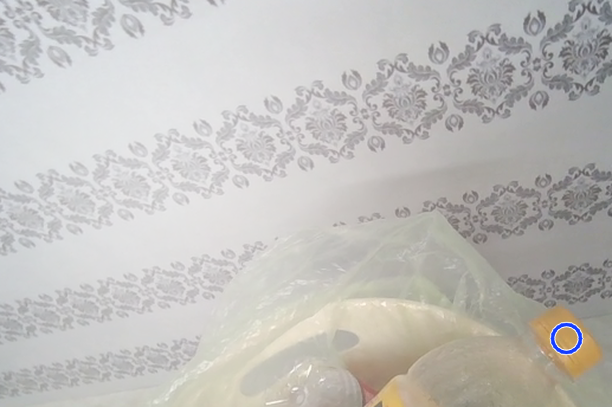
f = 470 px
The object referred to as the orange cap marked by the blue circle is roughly 1.2 in long.
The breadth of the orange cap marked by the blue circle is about 0.8 in.
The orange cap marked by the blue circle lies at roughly 8.2 in from the camera.
